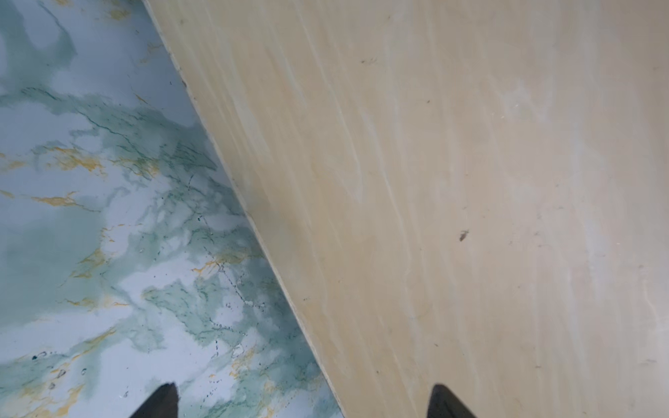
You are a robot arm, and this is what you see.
- Find the distance between the point at (451,202) and the camera.
A) 23.0 cm
B) 15.2 cm
C) 10.0 cm
- B
- Estimate depth: the point at (79,260).
A) 9.6 cm
B) 16.9 cm
- B
- is the point at (523,329) closer than 30 cm to the camera
A) No
B) Yes
- B
- Looking at this photo, what's the depth of the point at (56,278)?
A) 50.4 cm
B) 8.9 cm
C) 15.9 cm
D) 28.3 cm
- C
- Could you estimate how far the point at (10,402) is from the camera?
A) 24.6 cm
B) 14.0 cm
- B
- Say which is more distant from the camera: the point at (45,175) or the point at (300,35).
A) the point at (300,35)
B) the point at (45,175)
- B
